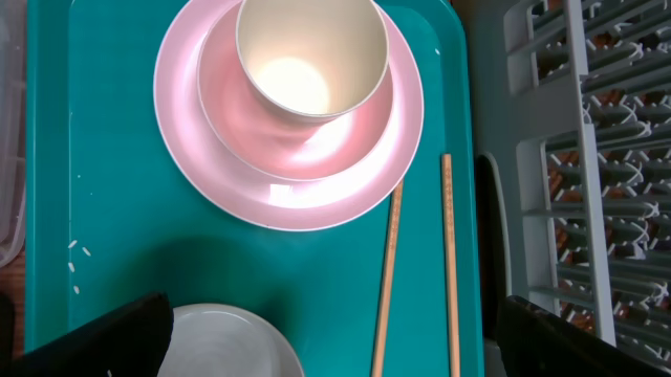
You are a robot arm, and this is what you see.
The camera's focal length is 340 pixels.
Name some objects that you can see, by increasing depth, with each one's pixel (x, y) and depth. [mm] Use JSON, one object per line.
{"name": "gray dish rack", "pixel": [571, 98], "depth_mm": 203}
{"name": "teal tray", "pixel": [113, 220], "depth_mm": 221}
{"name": "pink plate", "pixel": [254, 196], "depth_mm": 225}
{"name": "pink plate", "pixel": [276, 146], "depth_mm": 233}
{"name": "wooden chopstick", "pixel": [392, 233], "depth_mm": 264}

